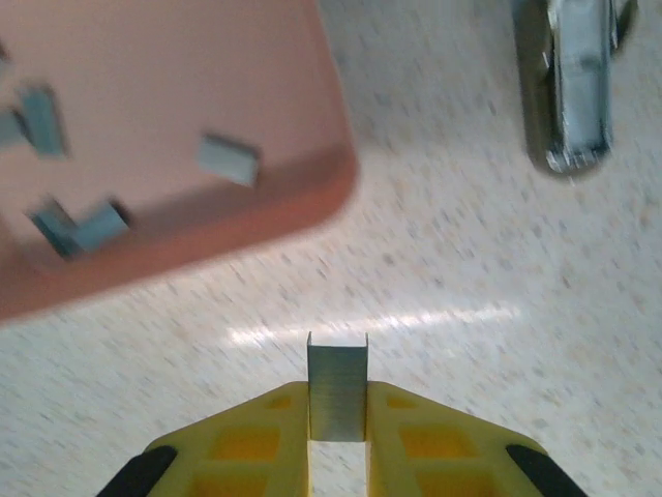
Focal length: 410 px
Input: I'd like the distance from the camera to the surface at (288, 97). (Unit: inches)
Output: 6.4 inches, roughly.
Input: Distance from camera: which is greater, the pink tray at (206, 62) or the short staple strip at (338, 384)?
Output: The pink tray sits farther back.
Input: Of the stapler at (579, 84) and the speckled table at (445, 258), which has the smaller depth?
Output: It's the stapler.
